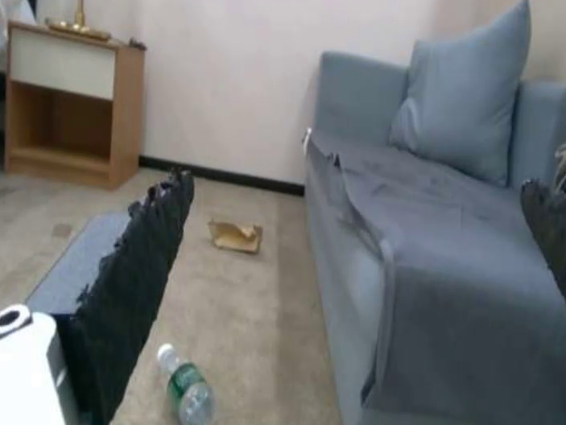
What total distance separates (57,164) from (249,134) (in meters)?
0.837

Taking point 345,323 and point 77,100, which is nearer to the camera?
point 345,323

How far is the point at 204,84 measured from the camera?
1984 millimetres

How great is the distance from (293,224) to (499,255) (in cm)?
112.7

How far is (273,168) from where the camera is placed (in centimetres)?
206.4

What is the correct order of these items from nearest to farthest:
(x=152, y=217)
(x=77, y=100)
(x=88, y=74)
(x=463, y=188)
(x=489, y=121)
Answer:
(x=152, y=217)
(x=463, y=188)
(x=489, y=121)
(x=88, y=74)
(x=77, y=100)

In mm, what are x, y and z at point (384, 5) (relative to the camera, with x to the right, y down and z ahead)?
(517, -792, 1917)

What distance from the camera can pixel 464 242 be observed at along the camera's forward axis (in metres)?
0.631

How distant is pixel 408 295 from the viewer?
1.743 ft

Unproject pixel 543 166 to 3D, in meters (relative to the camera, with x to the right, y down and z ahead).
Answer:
(0.819, -0.108, 1.152)

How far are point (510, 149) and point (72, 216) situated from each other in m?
1.502

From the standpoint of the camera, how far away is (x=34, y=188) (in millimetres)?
1555

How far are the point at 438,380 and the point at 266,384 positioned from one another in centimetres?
38.6

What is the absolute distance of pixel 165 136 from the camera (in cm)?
202.3

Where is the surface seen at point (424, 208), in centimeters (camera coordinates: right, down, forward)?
(29.6, -0.5, 79.2)

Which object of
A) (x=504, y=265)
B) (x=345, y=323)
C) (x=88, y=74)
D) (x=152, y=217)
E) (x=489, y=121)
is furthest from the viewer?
(x=88, y=74)

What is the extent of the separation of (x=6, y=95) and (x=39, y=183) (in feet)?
0.901

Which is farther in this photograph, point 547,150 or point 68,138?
point 68,138

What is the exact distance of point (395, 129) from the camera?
69.10 inches

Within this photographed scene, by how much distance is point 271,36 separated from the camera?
194.6 cm

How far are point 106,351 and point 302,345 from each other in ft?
3.023

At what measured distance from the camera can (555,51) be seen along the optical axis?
134.3 centimetres

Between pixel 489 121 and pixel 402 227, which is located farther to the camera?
pixel 489 121
